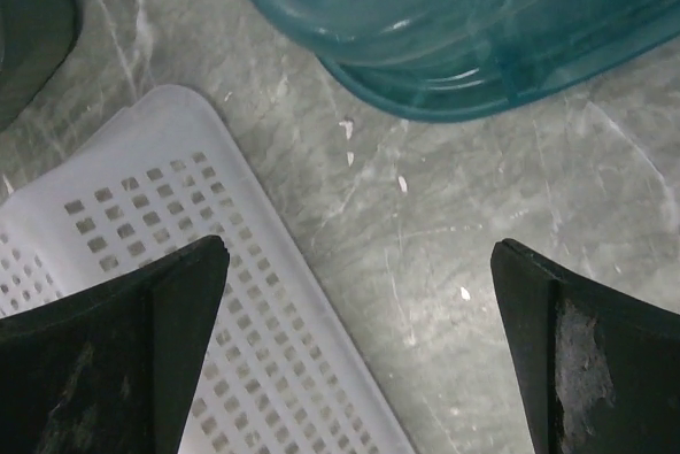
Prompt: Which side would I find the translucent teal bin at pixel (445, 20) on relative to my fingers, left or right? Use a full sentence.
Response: Horizontally, the translucent teal bin is offset from the gripper to the right.

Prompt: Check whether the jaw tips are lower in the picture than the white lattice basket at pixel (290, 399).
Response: No.

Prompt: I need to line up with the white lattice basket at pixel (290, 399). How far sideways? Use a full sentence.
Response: The left-right offset of the white lattice basket with respect to the end effector is 4.7cm to the left.

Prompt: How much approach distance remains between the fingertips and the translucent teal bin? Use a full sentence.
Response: The fingertips would draw level with the translucent teal bin after a forward move of 10.4cm.

